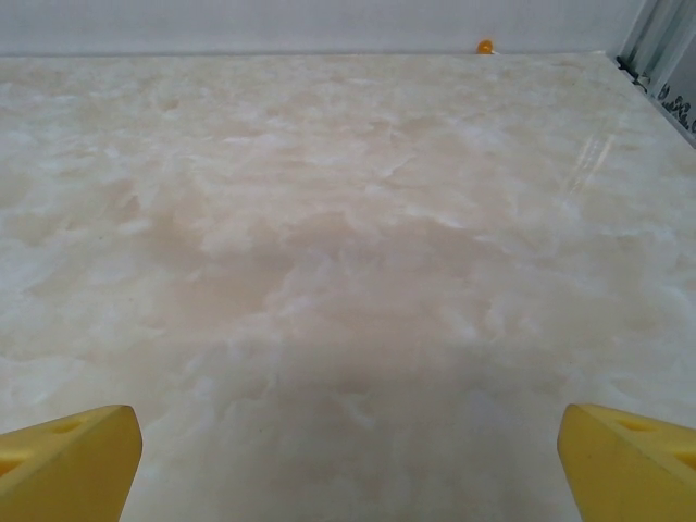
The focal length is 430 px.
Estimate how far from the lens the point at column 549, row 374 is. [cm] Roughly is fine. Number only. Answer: 18
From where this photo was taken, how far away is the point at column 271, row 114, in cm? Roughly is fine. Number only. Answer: 31
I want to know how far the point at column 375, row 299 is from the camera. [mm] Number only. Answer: 205
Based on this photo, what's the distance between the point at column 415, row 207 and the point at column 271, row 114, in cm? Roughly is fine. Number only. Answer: 14
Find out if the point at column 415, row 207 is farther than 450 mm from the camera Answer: No.
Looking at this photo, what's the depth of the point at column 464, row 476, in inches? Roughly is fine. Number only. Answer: 6
